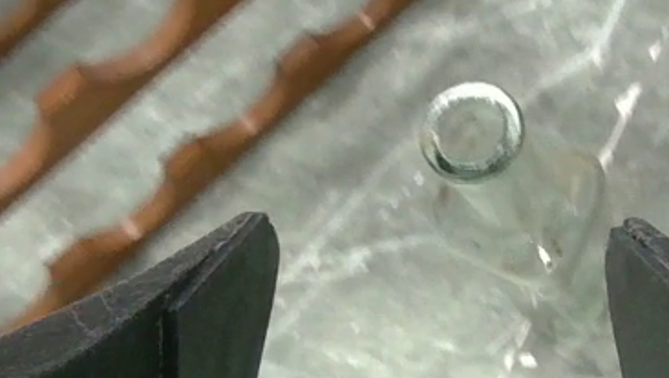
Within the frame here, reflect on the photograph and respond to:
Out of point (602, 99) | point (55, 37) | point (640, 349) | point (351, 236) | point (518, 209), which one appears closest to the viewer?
point (640, 349)

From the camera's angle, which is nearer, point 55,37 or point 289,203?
point 289,203

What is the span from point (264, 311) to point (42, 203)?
0.487 m

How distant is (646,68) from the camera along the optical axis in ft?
1.503

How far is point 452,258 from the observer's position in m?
0.474

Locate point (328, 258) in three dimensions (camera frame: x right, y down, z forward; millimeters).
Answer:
(-2, 43, 505)

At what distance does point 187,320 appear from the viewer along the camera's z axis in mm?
109

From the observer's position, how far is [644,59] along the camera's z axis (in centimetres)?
46.0

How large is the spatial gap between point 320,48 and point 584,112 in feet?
0.557

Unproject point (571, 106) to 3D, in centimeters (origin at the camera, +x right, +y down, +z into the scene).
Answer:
(14.5, -5.0, 47.0)

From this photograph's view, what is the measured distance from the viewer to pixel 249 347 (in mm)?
141

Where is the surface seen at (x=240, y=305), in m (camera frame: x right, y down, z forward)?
(-0.015, 0.019, 0.134)

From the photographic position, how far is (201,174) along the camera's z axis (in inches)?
20.95

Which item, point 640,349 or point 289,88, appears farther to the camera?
point 289,88

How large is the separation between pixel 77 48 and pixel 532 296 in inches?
15.33

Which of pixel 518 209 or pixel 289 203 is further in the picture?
pixel 289 203

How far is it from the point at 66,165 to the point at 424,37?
0.891 ft

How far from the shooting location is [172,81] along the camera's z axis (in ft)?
1.924

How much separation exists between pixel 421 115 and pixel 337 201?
0.076 metres

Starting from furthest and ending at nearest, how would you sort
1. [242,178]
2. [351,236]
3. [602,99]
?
[242,178] > [351,236] > [602,99]

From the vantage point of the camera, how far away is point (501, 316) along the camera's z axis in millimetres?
454

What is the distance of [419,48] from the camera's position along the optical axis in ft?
1.707
